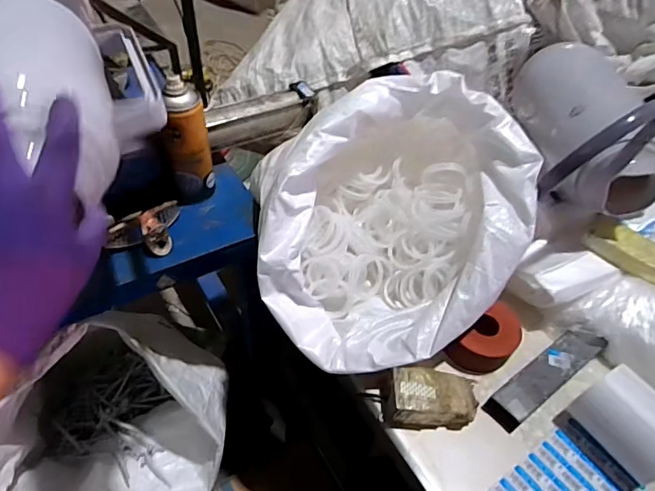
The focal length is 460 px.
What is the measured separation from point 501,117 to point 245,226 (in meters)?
0.382

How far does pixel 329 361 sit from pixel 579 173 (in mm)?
431

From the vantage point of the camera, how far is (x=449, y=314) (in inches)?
22.48

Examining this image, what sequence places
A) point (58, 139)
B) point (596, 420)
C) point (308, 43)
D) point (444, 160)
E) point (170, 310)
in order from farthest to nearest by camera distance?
point (170, 310), point (308, 43), point (444, 160), point (596, 420), point (58, 139)

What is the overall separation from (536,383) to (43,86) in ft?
2.084

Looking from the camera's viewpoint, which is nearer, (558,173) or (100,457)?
(558,173)

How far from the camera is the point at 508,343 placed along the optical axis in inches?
23.58

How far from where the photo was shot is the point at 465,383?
58.3cm

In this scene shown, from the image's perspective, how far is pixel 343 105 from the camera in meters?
0.606

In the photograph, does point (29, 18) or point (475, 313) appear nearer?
point (29, 18)

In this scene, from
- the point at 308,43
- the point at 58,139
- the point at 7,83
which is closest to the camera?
the point at 58,139

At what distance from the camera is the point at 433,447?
540 millimetres

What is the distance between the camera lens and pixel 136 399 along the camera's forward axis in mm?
926

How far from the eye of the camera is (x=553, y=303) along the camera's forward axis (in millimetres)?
637

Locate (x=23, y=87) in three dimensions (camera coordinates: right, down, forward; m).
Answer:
(-0.246, -0.125, 0.375)

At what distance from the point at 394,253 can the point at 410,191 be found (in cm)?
9.1

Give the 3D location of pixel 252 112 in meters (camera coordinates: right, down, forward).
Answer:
(-0.128, -0.215, 0.784)

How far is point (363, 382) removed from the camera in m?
0.598

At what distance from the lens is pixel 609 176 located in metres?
0.623

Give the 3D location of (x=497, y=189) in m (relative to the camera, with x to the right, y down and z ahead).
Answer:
(0.217, -0.068, 0.612)

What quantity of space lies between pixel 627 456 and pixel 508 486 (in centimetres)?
14.6

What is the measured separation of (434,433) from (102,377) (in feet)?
2.620

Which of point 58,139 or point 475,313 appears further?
point 475,313
